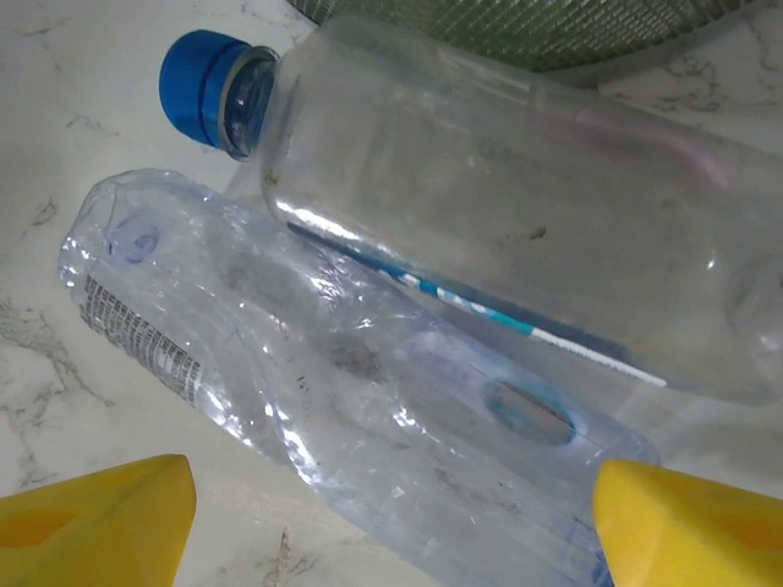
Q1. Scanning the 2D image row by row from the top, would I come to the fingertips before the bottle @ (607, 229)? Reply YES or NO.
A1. NO

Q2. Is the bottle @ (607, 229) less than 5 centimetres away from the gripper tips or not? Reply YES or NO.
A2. NO

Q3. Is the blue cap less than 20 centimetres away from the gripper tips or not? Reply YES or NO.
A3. YES

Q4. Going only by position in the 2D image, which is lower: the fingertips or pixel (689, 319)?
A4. the fingertips

